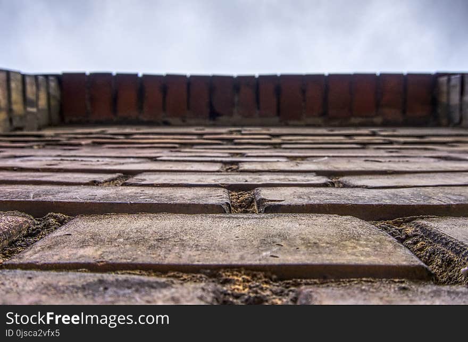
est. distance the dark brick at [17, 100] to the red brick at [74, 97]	0.25 m
